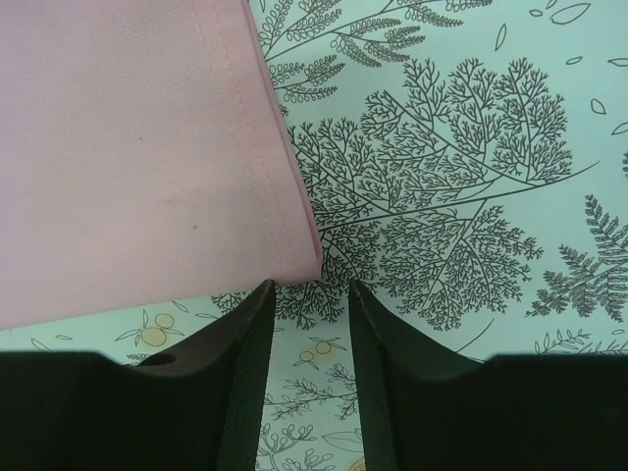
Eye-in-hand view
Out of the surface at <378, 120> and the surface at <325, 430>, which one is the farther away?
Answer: The surface at <325, 430>
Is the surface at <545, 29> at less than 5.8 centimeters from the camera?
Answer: Nope
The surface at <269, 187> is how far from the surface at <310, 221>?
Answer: 2.0 centimeters
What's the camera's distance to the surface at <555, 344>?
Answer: 16.8 centimeters
